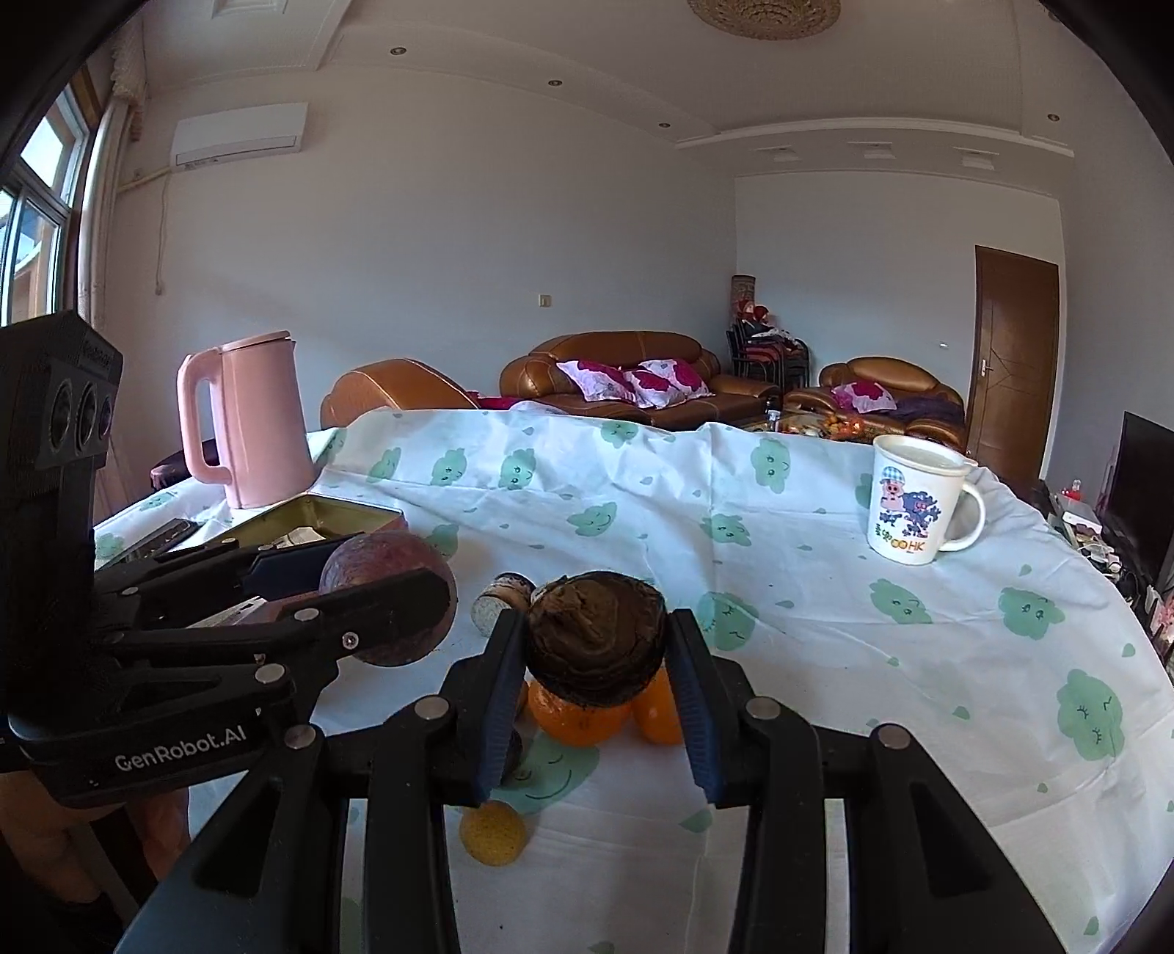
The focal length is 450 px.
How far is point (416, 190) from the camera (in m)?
2.081
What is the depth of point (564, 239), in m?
2.884
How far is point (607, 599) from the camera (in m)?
0.110
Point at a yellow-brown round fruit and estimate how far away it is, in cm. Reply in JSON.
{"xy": [491, 829], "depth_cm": 12.9}
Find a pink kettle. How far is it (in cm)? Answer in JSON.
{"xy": [258, 422], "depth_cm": 44.1}
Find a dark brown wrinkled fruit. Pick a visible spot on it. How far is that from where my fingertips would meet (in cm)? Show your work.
Where the fingertips would meet: pixel (596, 630), depth ≈ 12.9 cm
Dark brown wrinkled fruit: pixel (596, 627), depth ≈ 10.5 cm
Ahead = object depth - fingertip depth = 10.5 - 12.9 = -2.4 cm
Right of the fingertips ≈ 0.0 cm
Down from the fingertips ≈ -0.7 cm
Straight-line distance = √(ahead² + right² + down²) = √((-2.4)² + 0.0² + (-0.7)²) = 2.5 cm
